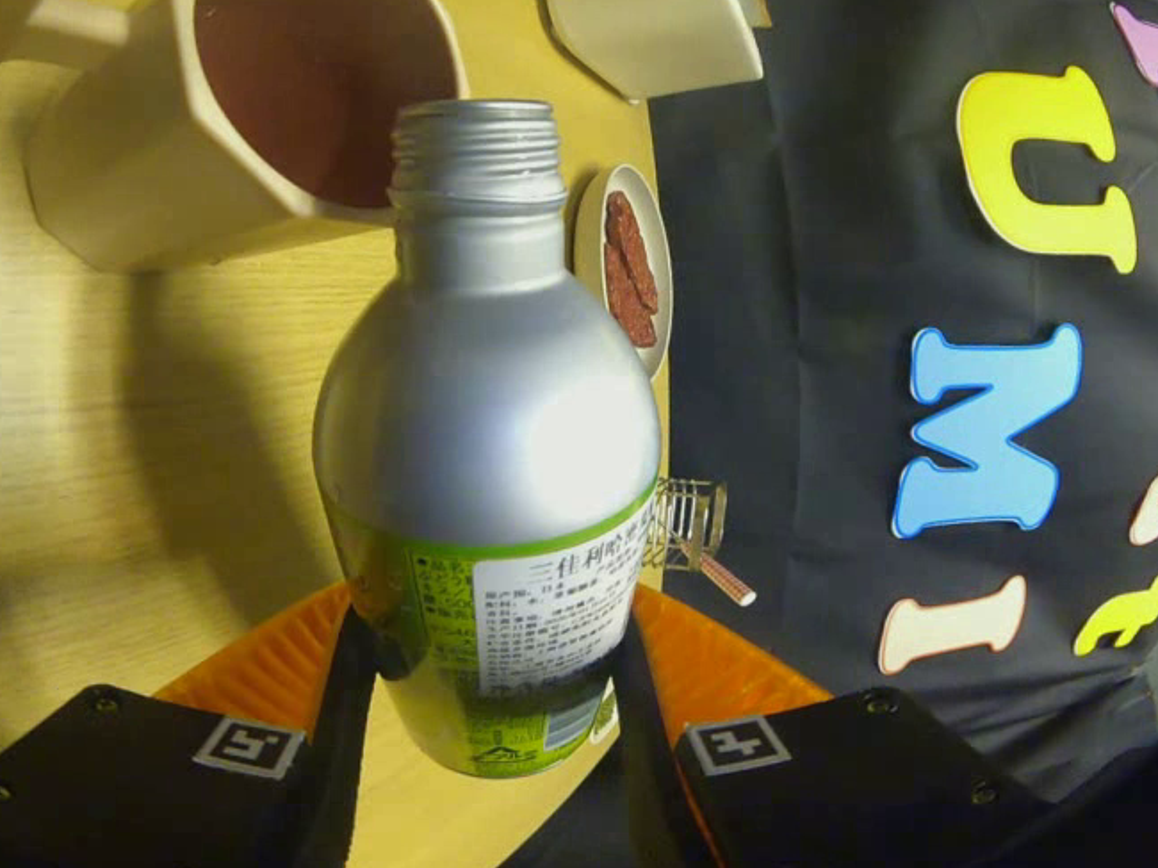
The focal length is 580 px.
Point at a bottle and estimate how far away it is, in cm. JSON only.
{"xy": [490, 419], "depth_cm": 8.1}
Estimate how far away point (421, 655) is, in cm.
10.1
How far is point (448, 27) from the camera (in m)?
0.150
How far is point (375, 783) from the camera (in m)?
0.245
